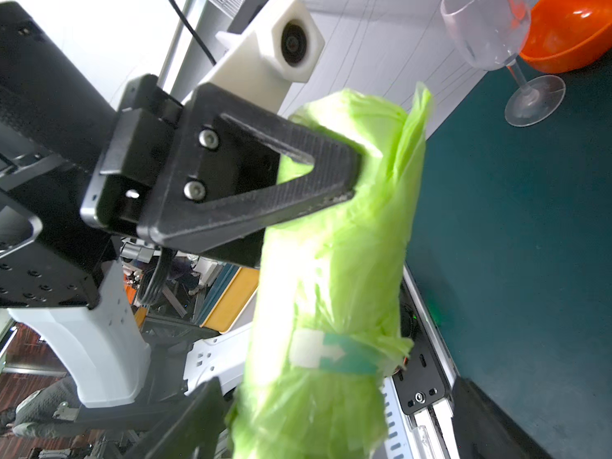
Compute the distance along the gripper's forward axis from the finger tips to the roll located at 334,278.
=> 1.4 cm
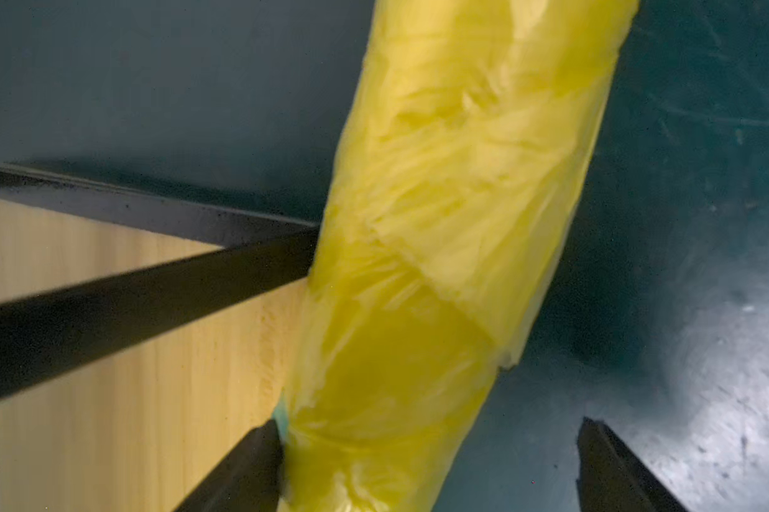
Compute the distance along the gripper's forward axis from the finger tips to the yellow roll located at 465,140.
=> 1.1 cm
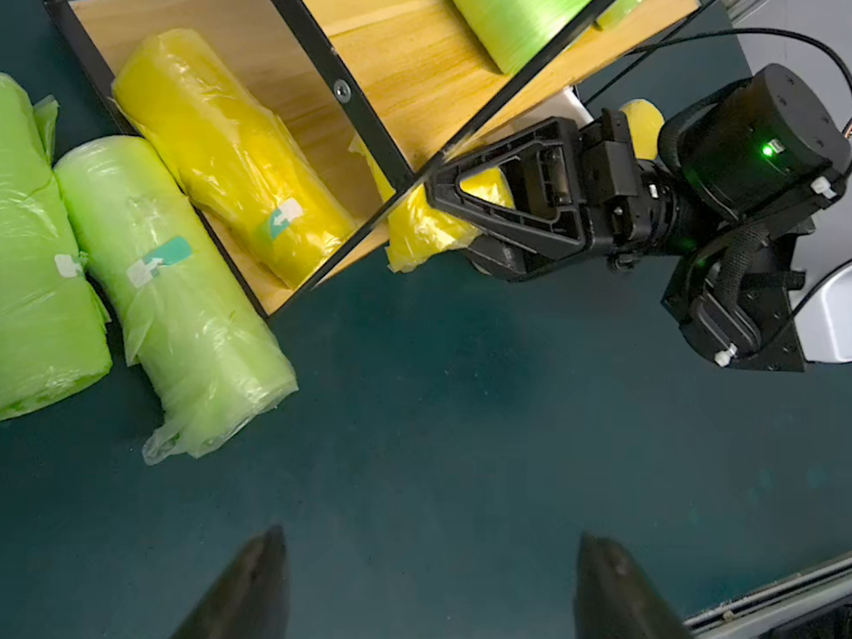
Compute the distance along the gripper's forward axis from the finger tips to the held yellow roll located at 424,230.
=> 18.3 cm
